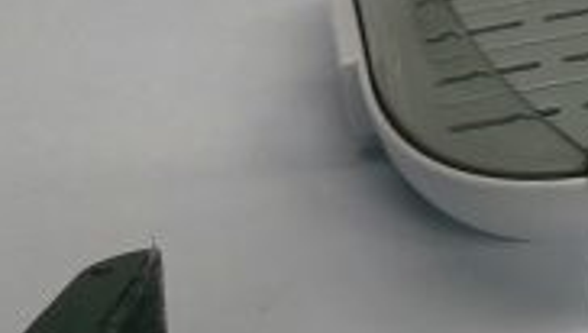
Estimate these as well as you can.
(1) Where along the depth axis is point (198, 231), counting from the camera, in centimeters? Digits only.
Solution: 17.3
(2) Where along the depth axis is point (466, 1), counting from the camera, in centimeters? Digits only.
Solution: 20.1
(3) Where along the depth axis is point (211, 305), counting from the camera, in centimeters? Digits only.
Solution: 15.9
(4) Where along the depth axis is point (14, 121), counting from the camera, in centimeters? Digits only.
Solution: 19.2
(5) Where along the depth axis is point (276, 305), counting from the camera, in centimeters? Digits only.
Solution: 16.1
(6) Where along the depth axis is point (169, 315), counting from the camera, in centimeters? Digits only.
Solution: 15.7
